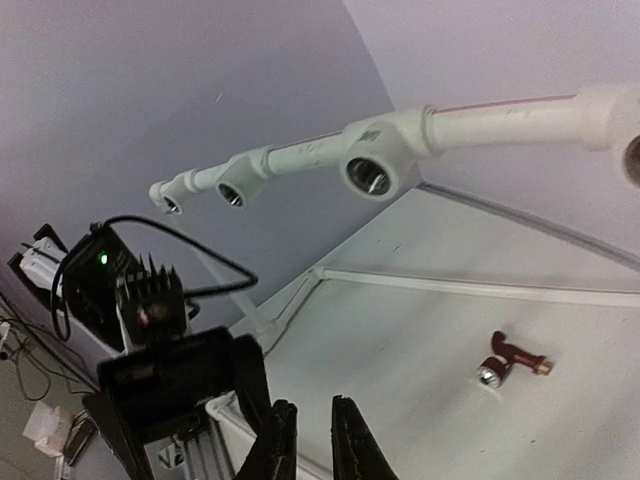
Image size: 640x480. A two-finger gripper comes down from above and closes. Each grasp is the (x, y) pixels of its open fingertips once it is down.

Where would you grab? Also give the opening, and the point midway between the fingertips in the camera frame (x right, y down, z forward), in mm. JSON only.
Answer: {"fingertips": [[484, 393], [524, 348]], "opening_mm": 90, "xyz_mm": [268, 181, 408]}

